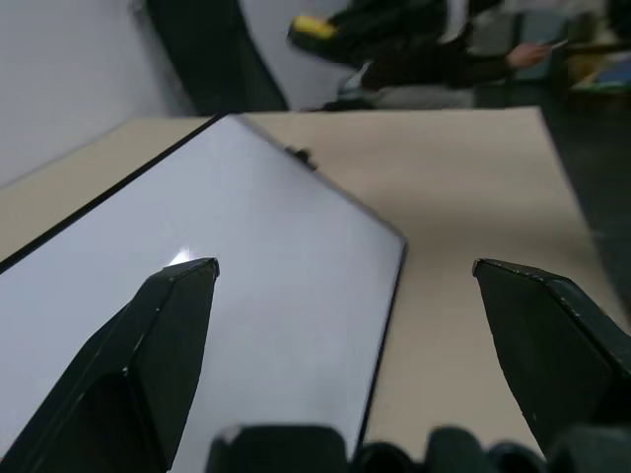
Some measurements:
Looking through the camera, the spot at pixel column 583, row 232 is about 365 millimetres away.
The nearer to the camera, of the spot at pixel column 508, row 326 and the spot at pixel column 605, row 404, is the spot at pixel column 605, row 404.
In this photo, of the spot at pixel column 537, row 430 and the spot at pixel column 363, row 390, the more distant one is the spot at pixel column 363, row 390.
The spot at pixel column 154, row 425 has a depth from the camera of 64 millimetres.
